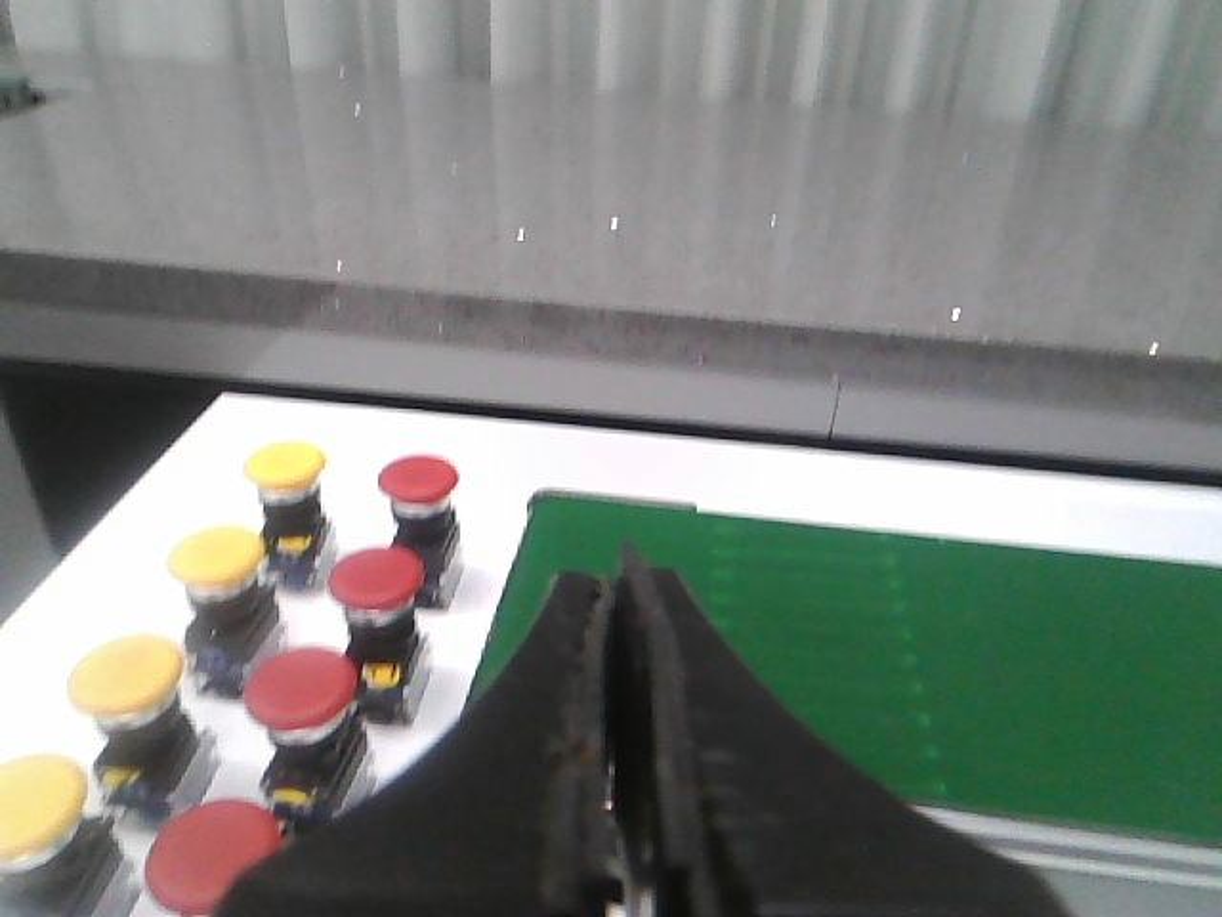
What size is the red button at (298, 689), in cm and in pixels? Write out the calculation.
Physical span ≈ 3.9 cm
Endpoints: (245, 689), (356, 689)
Span in the image = 356 − 245 = 111 px
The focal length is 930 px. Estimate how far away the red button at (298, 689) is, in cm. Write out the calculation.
Distance from the camera = focal length × physical span ÷ span in the image = 930 × 3.9 ÷ 111 = 32.7 cm
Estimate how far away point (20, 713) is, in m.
0.415
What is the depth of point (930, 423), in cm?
60.1
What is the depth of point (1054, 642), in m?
0.377
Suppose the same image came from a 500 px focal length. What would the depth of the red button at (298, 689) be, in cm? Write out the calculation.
Distance from the camera = focal length × physical span ÷ span in the image = 500 × 3.9 ÷ 111 = 17.6 cm
